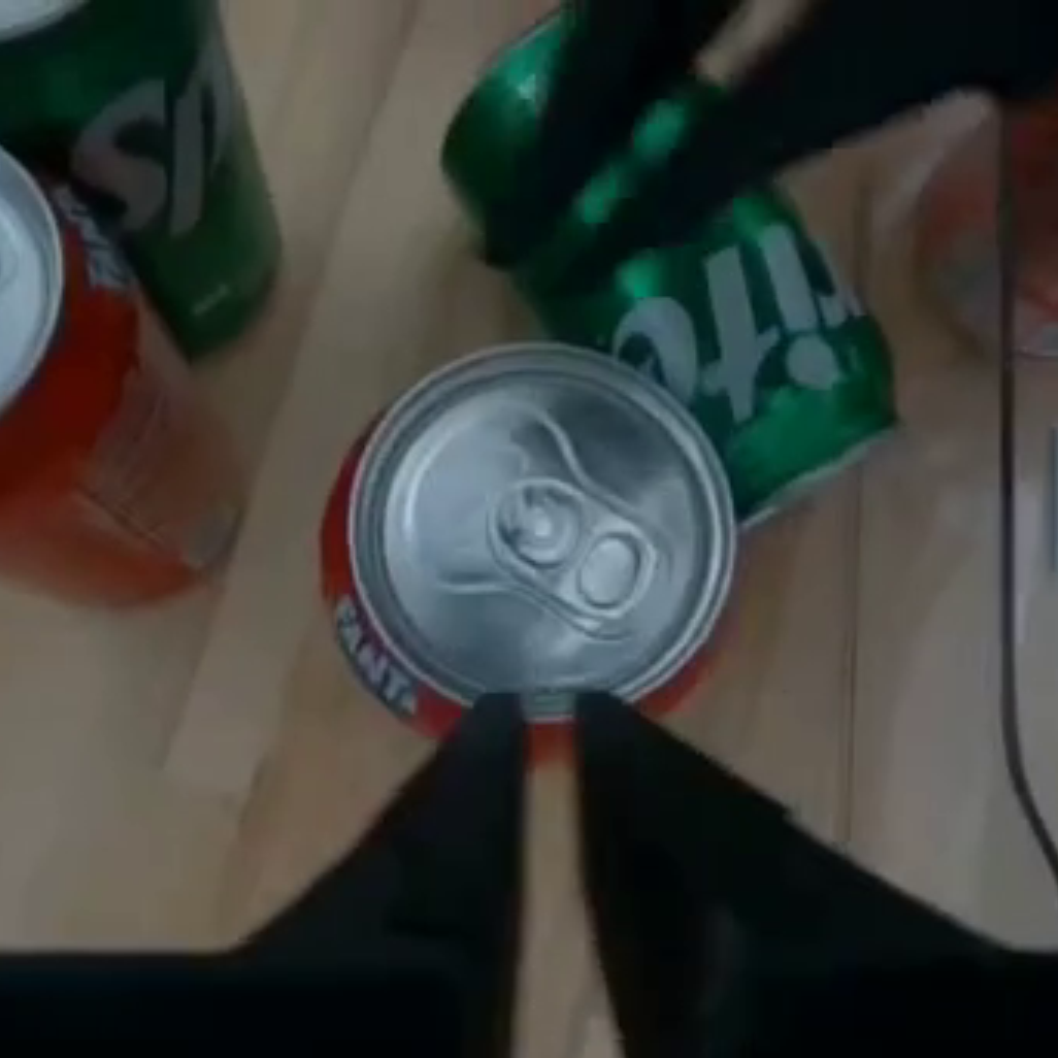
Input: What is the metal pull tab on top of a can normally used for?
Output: It is used to open the can so the drink can be poured or sipped.
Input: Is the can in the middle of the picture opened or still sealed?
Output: Still sealed
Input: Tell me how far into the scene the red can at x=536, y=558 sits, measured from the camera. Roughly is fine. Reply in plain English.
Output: 0.14 meters.
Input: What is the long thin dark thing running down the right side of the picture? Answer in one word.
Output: Cable
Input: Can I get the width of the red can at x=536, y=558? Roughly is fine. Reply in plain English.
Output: About 0.06 meters across.
